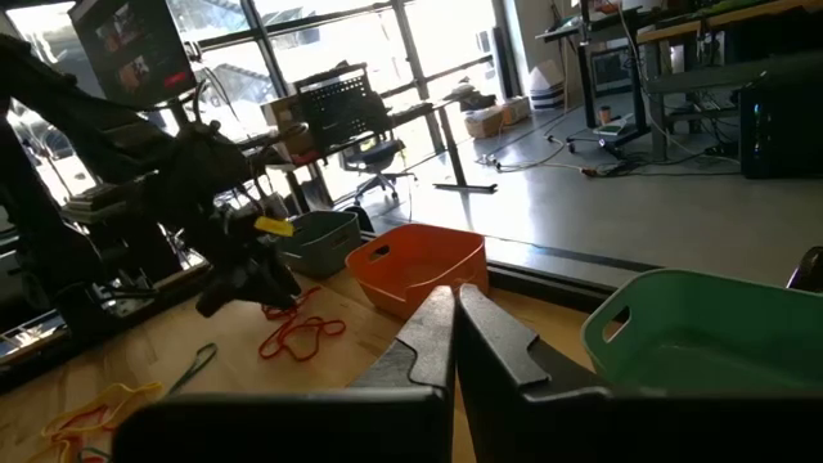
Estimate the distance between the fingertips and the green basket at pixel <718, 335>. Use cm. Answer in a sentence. Measured from the fingertips, the green basket at pixel <718, 335> is 25.4 cm away.
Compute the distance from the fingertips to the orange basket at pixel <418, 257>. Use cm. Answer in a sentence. The gap between the jaw tips and the orange basket at pixel <418, 257> is about 40.8 cm.
